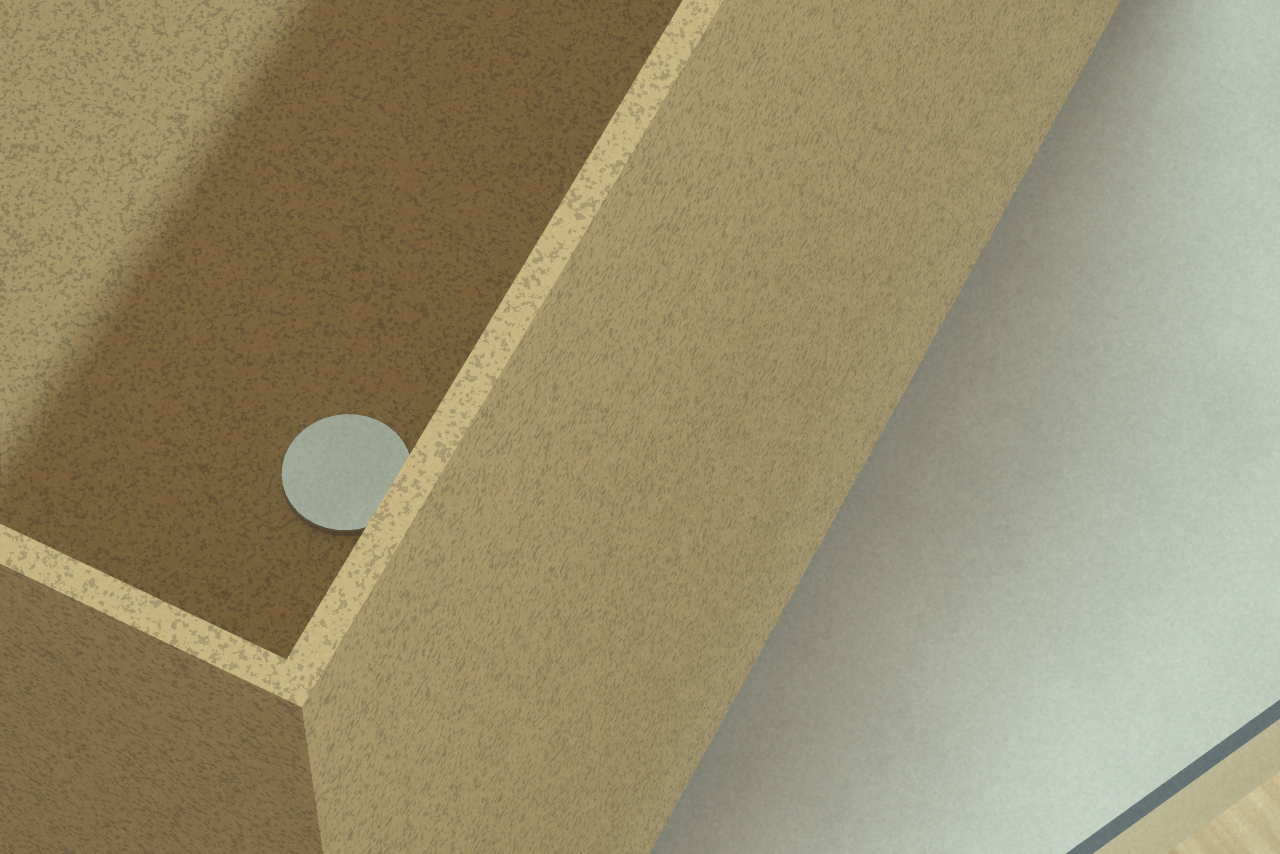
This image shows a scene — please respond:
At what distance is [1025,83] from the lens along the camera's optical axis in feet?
2.60

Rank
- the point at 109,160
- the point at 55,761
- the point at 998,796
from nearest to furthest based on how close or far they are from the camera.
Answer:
the point at 55,761 < the point at 998,796 < the point at 109,160

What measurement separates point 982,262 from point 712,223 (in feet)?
0.65

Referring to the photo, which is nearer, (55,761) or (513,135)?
(55,761)

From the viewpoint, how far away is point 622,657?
69.1cm

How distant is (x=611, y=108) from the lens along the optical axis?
0.83 metres

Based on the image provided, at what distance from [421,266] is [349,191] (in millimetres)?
19

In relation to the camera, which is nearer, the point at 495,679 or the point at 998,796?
the point at 495,679

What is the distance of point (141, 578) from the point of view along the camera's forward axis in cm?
79.1

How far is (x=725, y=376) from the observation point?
67.6 cm

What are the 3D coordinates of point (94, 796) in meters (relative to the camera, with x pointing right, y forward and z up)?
(-0.066, 0.603, -0.045)

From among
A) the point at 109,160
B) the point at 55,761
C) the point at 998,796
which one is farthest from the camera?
the point at 109,160

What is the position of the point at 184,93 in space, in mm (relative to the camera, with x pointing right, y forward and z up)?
(-76, 833, 56)

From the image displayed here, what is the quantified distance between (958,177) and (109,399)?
143 millimetres

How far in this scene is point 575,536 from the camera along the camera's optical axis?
0.63 metres

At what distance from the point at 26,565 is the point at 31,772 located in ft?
0.20

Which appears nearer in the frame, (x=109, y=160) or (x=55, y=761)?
(x=55, y=761)

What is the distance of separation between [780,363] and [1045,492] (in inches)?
4.21

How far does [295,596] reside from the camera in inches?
31.09

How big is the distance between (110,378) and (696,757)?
11.6 centimetres

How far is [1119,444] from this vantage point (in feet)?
2.64

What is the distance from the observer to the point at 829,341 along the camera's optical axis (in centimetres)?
73.3

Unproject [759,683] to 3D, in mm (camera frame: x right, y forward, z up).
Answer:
(19, 786, -40)
